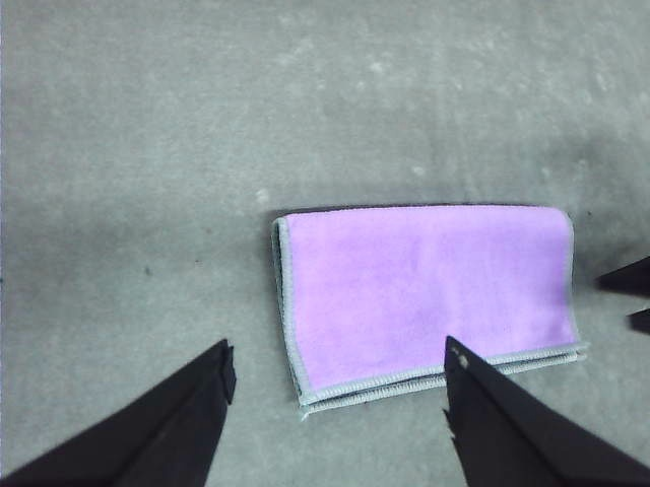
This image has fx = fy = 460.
What distance is there between the point at (21, 356) and the point at (50, 124) (cm)? Say it as you would aloud.
thirteen centimetres

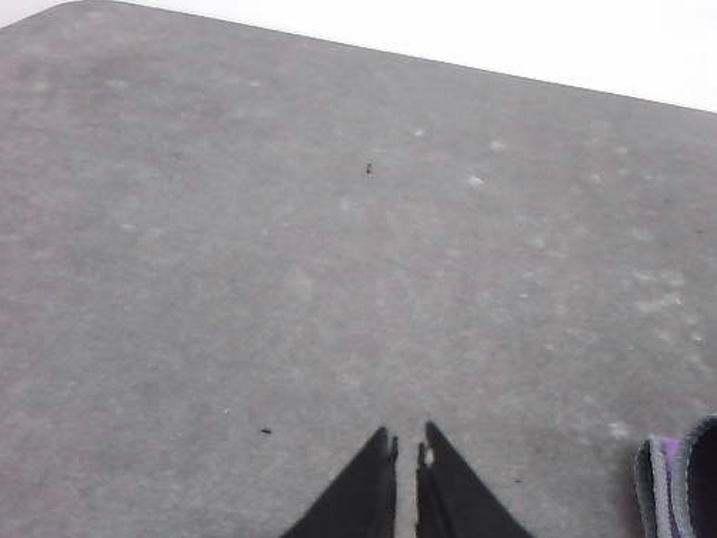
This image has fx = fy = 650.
What distance is there between the point at (713, 97) and the point at (240, 140) (cm)? Say it as you would aloud.
fifty-two centimetres

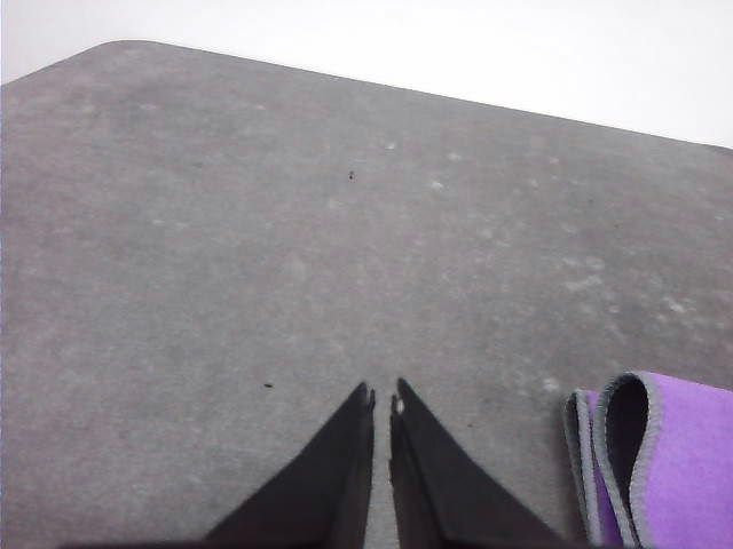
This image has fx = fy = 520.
What distance is there between the point at (348, 285) and the point at (412, 444) (cm)? Say it as you would aloud.
twenty-five centimetres

